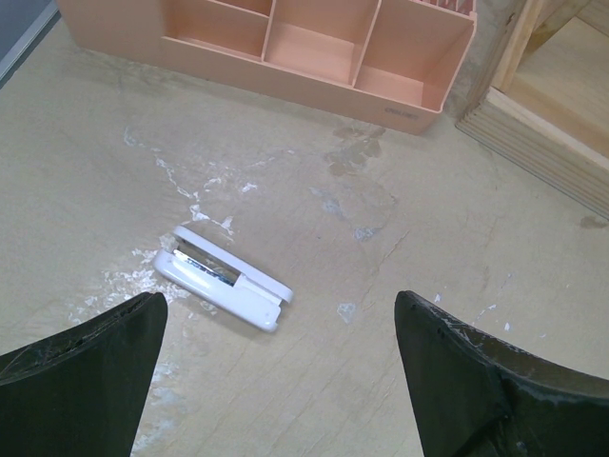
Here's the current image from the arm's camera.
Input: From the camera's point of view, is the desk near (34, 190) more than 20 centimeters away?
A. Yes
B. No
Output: A. Yes
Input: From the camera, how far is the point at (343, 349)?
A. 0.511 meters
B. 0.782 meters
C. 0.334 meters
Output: C. 0.334 meters
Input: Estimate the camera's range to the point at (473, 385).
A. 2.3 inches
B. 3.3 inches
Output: B. 3.3 inches
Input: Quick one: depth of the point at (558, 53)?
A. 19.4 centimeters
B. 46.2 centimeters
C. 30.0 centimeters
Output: B. 46.2 centimeters
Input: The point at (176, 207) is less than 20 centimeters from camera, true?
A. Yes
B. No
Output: B. No
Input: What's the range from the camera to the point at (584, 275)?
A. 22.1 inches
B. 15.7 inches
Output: B. 15.7 inches
